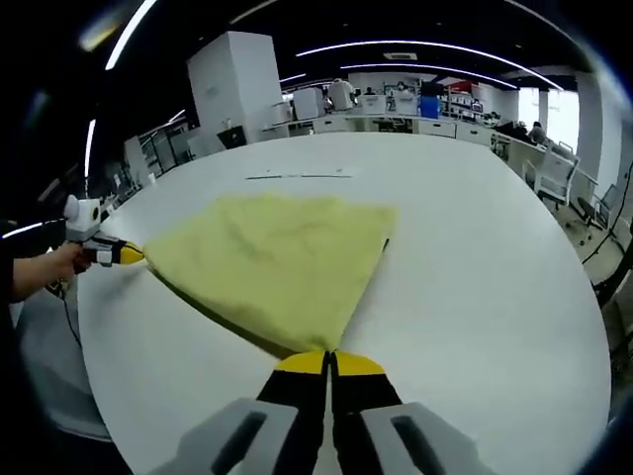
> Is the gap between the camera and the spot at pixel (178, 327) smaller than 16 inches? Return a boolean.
true
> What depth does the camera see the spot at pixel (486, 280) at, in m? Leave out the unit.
0.162
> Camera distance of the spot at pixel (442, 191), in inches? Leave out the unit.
12.2
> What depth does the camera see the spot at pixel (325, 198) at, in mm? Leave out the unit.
318
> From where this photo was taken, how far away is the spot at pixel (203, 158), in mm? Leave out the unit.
1190
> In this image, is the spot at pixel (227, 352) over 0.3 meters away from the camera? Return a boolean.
false
